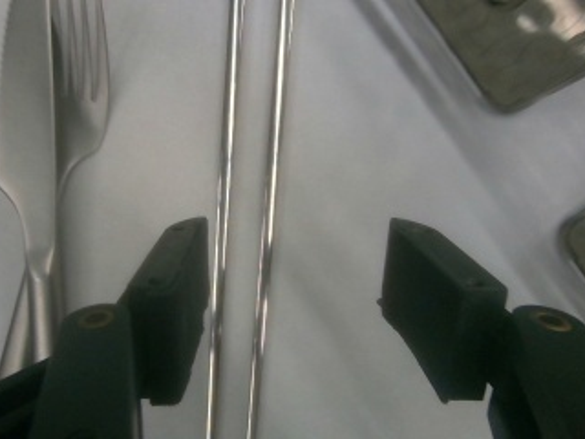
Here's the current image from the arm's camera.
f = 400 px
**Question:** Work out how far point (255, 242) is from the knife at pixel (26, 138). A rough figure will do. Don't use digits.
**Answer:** nine centimetres

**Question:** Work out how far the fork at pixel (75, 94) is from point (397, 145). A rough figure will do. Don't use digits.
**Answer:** thirteen centimetres

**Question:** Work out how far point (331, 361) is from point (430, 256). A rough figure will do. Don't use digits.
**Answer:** nine centimetres

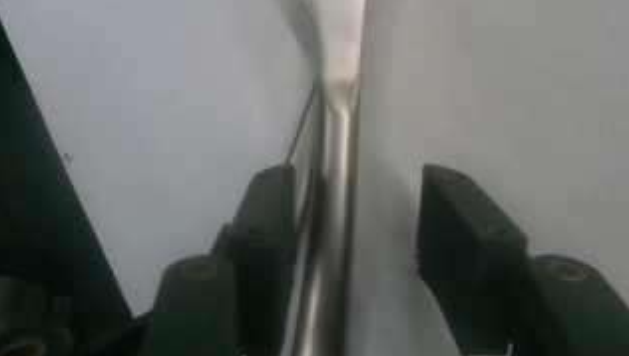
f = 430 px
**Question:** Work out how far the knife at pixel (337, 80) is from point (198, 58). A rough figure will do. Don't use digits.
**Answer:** five centimetres

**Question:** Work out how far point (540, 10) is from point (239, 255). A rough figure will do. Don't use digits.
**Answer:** eleven centimetres

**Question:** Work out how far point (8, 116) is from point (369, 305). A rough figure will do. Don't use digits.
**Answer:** seventeen centimetres

